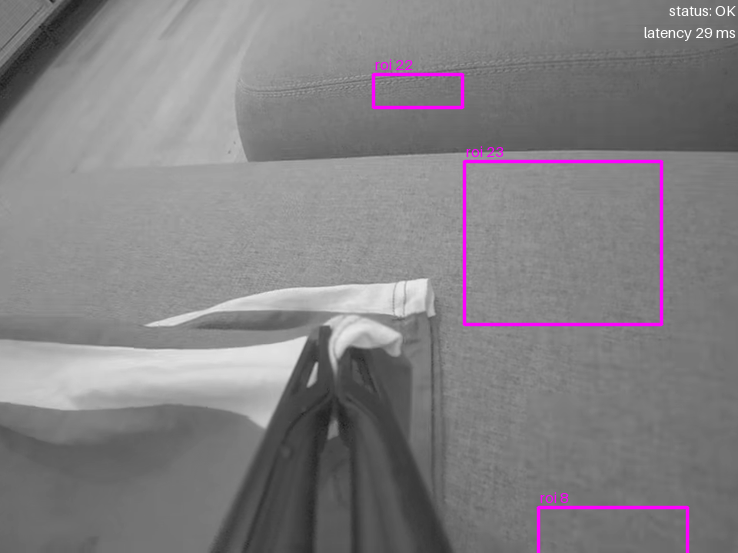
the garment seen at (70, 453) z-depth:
0.165 m
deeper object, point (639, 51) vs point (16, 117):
point (16, 117)
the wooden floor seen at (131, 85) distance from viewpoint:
1.377 m
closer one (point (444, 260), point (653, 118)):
point (444, 260)
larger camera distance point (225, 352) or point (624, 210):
point (624, 210)
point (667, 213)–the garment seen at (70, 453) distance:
0.328 m
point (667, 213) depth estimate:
0.210 m
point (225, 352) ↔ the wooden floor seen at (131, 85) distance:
1.638 m
